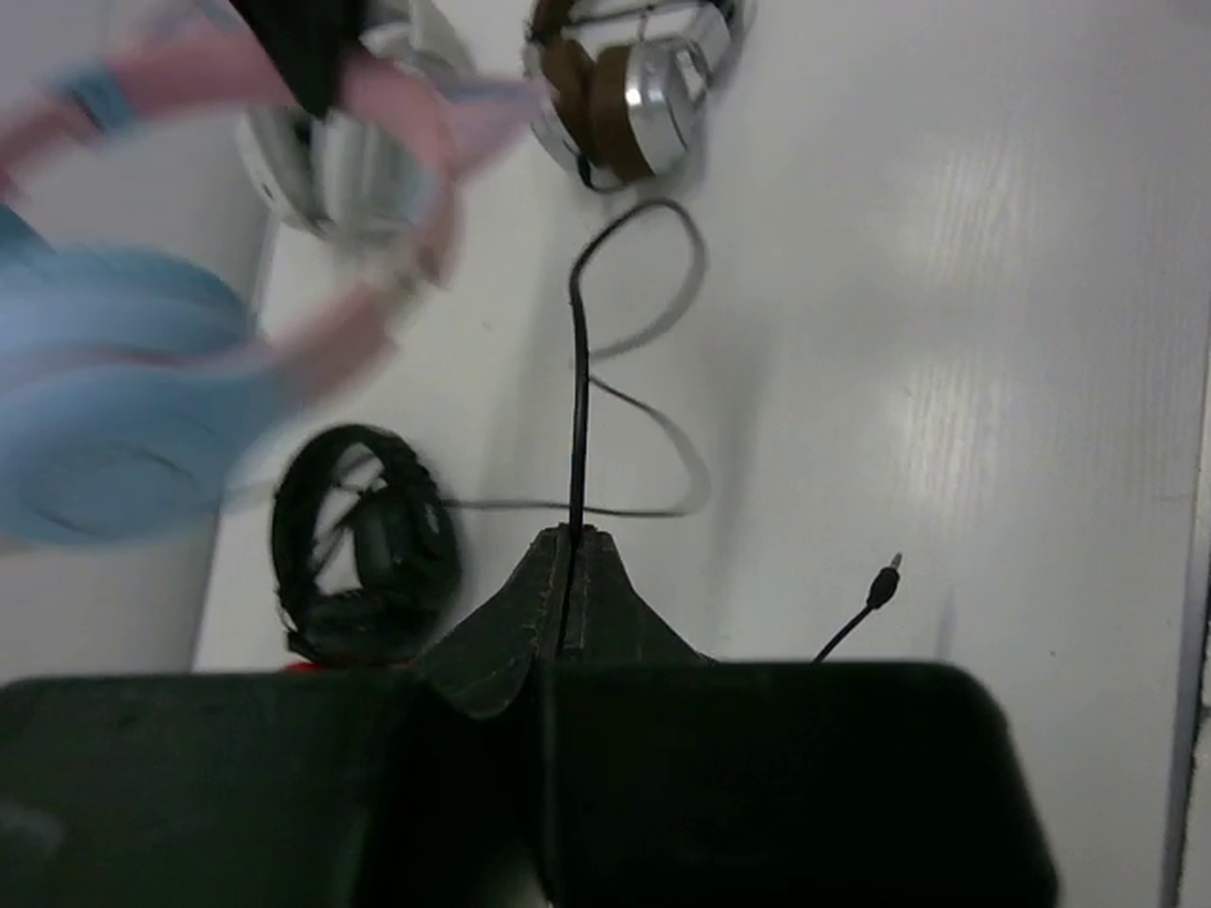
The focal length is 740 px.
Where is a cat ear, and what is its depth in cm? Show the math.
Pixel: (489, 112)
Edge pixels: (490, 78), (490, 161)
Apparent size = 161 - 78 = 83 px
Physical size ≈ 2.9 cm
Depth = focal length · physical size / apparent size = 740 · 2.9 / 83 = 25.9 cm
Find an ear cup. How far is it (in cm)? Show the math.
Pixel: (570, 70)
Edge pixels: (558, 41), (601, 162)
Apparent size = √((601 - 558)² + (162 - 41)²) = 128 px
Physical size ≈ 7.8 cm
Depth = focal length · physical size / apparent size = 740 · 7.8 / 128 = 45.1 cm
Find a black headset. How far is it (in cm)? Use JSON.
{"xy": [405, 549], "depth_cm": 47.8}
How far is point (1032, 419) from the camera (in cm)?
36.6
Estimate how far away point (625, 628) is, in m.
0.092
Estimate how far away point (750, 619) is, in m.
0.422
